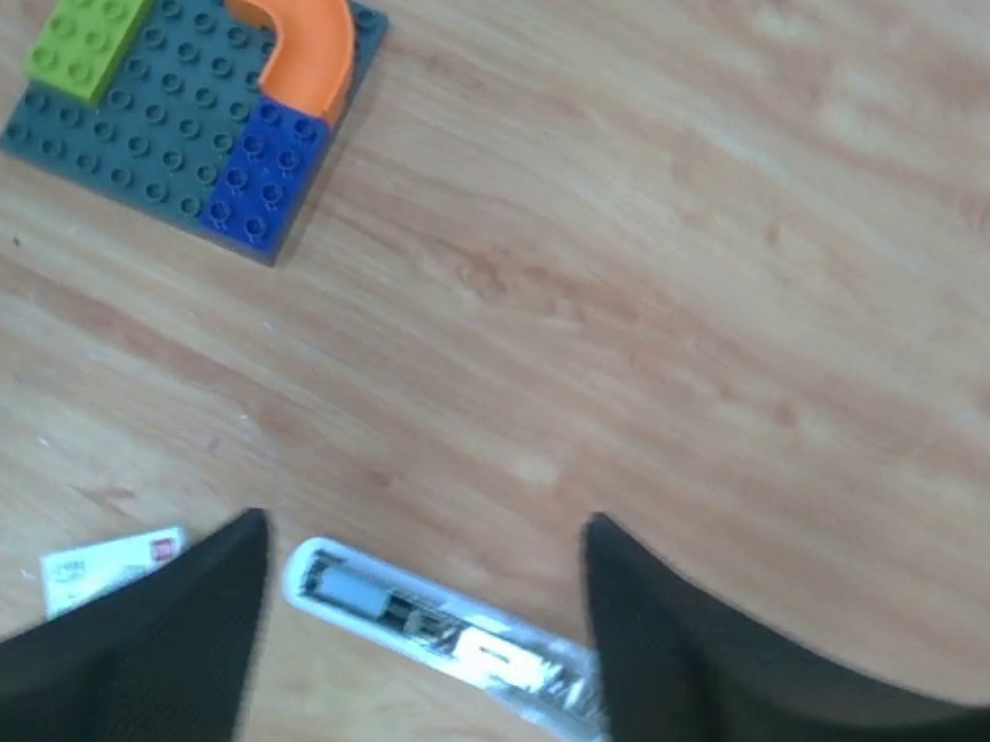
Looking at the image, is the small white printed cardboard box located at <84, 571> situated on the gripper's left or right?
Left, as far as I can tell.
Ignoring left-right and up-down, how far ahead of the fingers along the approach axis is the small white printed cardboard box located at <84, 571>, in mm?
That'd be 81mm.
